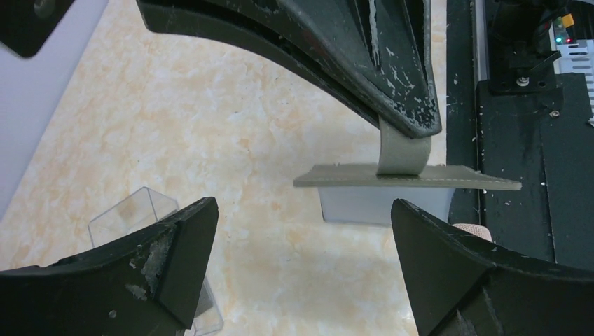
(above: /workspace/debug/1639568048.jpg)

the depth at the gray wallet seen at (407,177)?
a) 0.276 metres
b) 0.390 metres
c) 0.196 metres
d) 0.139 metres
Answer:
d) 0.139 metres
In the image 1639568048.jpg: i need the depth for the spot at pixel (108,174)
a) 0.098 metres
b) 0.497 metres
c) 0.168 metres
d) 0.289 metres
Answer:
b) 0.497 metres
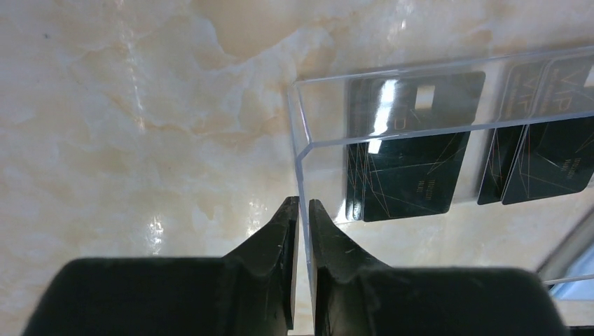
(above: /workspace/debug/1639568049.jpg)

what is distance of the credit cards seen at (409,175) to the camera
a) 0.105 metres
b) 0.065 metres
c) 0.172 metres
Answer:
c) 0.172 metres
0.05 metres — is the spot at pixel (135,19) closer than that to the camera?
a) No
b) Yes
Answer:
a) No
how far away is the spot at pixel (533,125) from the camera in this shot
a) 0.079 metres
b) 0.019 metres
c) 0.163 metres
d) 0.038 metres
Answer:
c) 0.163 metres
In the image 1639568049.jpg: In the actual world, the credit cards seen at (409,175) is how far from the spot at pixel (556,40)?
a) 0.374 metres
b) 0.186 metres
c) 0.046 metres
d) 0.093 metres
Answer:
d) 0.093 metres
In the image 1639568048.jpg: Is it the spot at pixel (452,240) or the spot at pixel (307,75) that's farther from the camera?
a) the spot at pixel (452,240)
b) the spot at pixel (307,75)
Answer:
b) the spot at pixel (307,75)
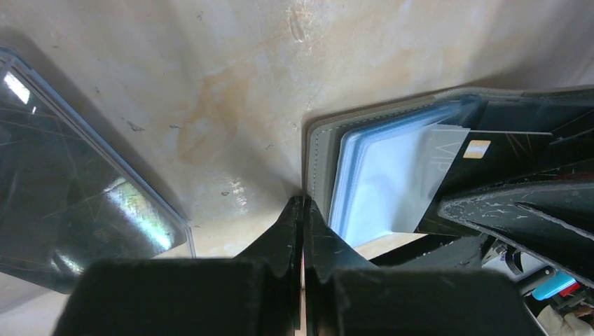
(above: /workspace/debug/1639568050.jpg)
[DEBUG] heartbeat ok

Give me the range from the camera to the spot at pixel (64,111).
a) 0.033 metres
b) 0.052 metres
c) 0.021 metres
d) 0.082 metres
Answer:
d) 0.082 metres
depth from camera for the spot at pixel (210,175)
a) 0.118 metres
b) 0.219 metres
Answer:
a) 0.118 metres
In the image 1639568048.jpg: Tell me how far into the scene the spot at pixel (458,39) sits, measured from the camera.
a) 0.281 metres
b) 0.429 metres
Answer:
b) 0.429 metres
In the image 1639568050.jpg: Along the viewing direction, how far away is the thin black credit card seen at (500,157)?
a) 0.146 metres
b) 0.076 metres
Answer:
a) 0.146 metres
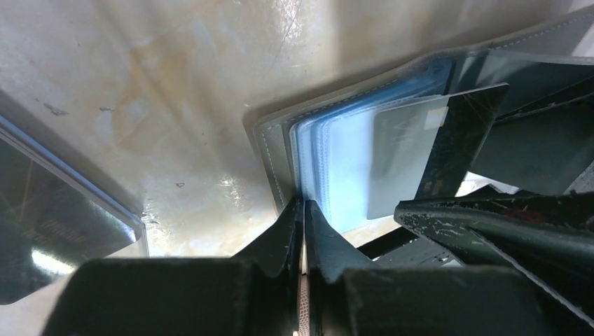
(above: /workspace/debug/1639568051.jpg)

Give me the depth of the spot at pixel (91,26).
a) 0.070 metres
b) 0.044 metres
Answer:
a) 0.070 metres
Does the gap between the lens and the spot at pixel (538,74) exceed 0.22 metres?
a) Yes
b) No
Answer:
b) No
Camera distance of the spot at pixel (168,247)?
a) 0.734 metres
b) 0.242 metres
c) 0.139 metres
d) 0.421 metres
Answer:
c) 0.139 metres
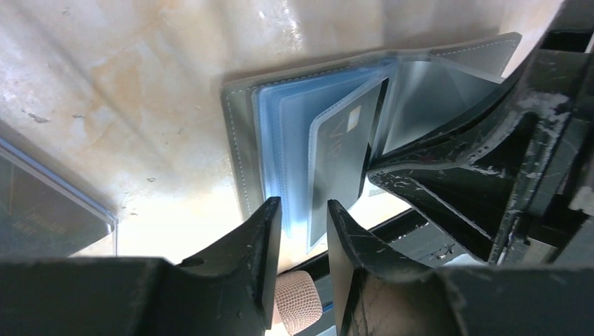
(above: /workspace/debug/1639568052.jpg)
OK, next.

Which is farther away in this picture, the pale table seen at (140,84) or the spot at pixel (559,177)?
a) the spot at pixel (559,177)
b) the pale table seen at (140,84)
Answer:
b) the pale table seen at (140,84)
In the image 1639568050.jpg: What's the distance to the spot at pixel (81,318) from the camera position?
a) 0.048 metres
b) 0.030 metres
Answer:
b) 0.030 metres
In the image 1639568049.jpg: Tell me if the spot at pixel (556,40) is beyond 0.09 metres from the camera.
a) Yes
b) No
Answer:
a) Yes
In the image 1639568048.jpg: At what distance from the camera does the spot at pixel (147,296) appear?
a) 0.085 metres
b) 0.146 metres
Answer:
a) 0.085 metres
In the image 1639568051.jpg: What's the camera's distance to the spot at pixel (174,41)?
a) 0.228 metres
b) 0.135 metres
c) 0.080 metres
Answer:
c) 0.080 metres
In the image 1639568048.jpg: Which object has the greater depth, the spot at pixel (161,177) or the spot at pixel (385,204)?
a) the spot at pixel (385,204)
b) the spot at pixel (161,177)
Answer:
b) the spot at pixel (161,177)
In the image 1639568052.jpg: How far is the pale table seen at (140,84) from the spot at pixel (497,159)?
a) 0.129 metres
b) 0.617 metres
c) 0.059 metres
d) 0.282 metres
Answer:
a) 0.129 metres
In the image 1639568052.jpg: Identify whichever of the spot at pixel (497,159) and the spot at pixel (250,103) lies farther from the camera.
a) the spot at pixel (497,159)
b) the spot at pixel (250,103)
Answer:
b) the spot at pixel (250,103)
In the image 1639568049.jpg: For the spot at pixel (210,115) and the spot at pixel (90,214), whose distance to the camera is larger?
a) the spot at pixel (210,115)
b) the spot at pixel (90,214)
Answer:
b) the spot at pixel (90,214)
